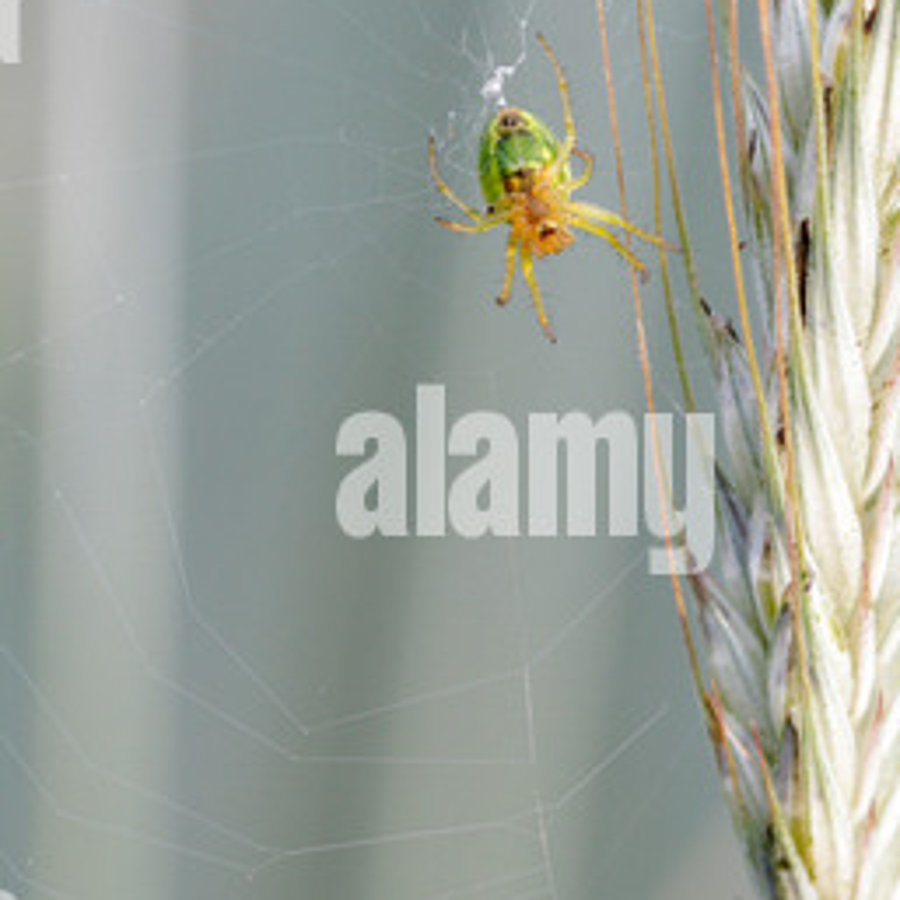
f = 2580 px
How long is the spider at [537, 194] physically? A rough figure will do.
I make the spider at [537, 194] about 12 mm.
Where along the depth axis is the spider at [537, 194], counting from the camera? A rough figure will do.
The depth is 102 mm.
